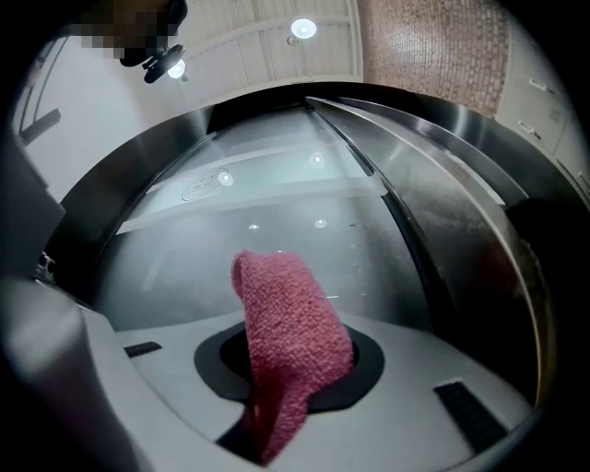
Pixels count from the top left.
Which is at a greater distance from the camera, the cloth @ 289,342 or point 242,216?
point 242,216
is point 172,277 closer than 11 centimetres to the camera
no
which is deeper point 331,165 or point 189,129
point 189,129
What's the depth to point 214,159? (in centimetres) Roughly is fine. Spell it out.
thirty-seven centimetres
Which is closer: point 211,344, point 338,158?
point 211,344
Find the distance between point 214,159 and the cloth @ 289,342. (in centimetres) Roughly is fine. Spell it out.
fifty centimetres
